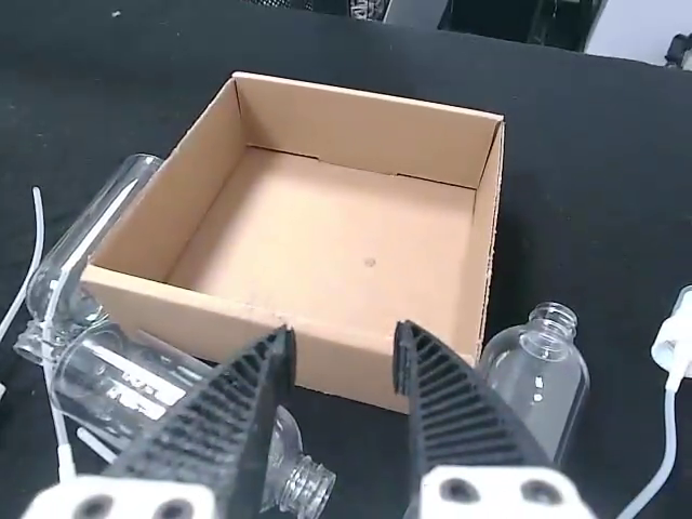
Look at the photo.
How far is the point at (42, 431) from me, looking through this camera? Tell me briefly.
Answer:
Looks like 20.5 centimeters.
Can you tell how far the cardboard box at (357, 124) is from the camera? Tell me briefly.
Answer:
Maybe 27.8 centimeters.
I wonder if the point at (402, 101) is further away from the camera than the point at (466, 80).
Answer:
Nope.
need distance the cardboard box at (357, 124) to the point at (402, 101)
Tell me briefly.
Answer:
Around 3.1 centimeters, point to point.
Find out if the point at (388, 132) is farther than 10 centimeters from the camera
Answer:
Yep.
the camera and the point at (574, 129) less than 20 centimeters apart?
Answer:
Nope.
